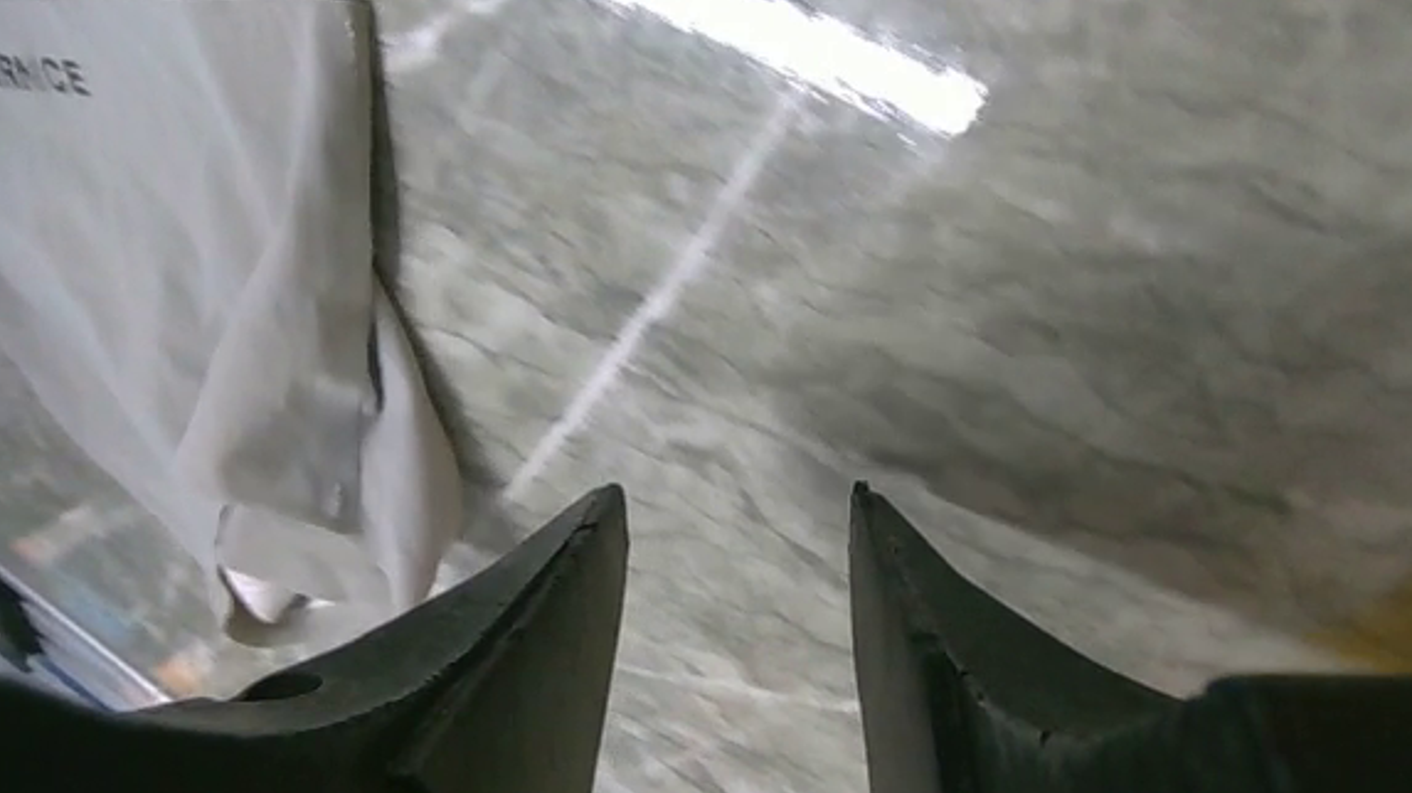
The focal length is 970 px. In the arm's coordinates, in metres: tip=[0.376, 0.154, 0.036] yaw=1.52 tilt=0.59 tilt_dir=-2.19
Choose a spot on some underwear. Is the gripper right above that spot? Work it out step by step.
Underwear: at (183, 274)
Going straight down, the gripper lands at: (802, 438)
Gap right in the picture ≈ -0.174 m
Gap up in the picture ≈ -0.008 m (as if seen from straight overhead; perspective puts the point's pixel above the landing spot)
Picture right, in the arm's axes = (cos(yaw), sin(yaw)) = (cos(1.52), sin(1.52)) = (0.051, 0.999)
Picture up, in the arm's axes = (-sin(yaw), cos(yaw)) = (-0.999, 0.051)
Move = gap right × picture right + gap up × picture up = -0.174 × (0.051, 0.999) + (-0.008) × (-0.999, 0.051) = (-0.001, -0.174) m
New position = tip + move = (0.376, 0.154) + (-0.001, -0.174) = (0.375, -0.020) m
Length of the move = √((-0.001)² + (-0.174)²) = 0.174 m
Lined up (within 0.02 m)? 0.174 ≥ 0.02, so no
